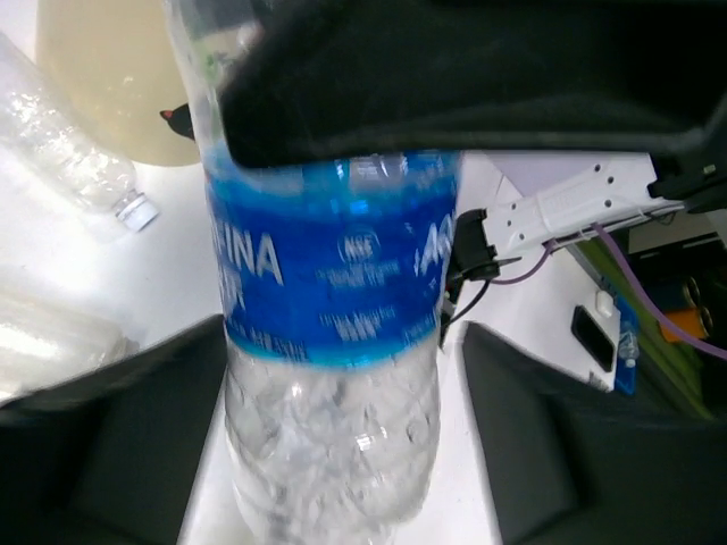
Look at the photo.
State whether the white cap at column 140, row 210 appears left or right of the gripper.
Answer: left
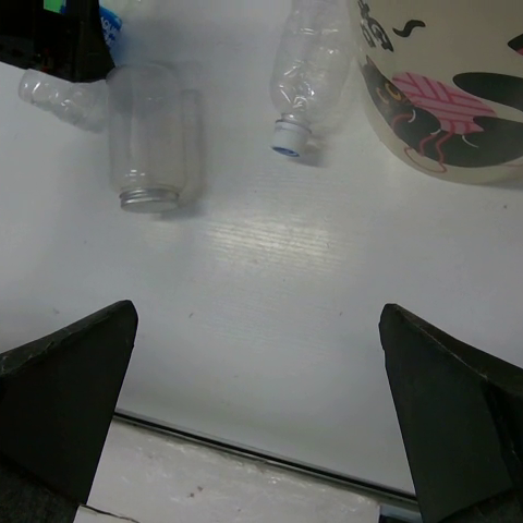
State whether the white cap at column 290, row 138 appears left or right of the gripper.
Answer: right
